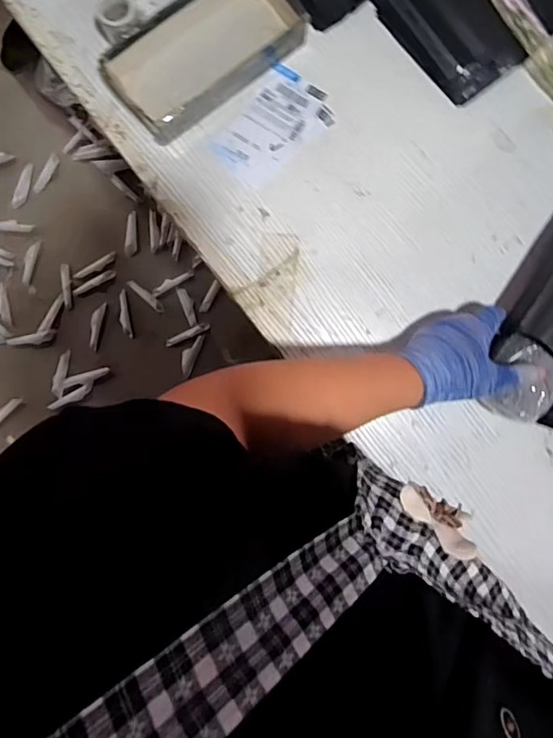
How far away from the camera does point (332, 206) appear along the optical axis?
0.54 meters

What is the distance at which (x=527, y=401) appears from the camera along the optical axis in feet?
1.64

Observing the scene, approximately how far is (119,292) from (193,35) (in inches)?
36.19

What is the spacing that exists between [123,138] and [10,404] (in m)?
1.02

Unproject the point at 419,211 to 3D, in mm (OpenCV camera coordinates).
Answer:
(168, -188, 546)

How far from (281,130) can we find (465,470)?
0.43 metres

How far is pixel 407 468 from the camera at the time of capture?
1.881 ft

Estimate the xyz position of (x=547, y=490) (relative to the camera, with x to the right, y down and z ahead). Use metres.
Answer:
(0.303, 0.124, 0.583)

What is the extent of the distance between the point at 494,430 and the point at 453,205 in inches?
10.08

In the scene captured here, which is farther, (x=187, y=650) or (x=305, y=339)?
(x=305, y=339)

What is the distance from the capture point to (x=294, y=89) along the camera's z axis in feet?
1.72

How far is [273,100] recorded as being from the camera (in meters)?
0.53

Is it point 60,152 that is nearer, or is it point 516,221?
point 516,221

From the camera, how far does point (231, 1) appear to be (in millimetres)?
491

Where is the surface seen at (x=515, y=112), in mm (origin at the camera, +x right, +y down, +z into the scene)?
(284, -306, 527)

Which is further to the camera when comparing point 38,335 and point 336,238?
point 38,335

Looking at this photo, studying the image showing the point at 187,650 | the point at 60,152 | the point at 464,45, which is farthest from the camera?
the point at 60,152

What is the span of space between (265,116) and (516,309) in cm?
35.1

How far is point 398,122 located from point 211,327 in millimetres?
891

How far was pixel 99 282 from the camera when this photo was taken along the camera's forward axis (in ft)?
4.38

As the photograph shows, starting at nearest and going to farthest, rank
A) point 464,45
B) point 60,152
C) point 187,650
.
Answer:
point 187,650 < point 464,45 < point 60,152

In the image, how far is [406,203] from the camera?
0.54 m

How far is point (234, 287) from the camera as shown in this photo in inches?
21.55
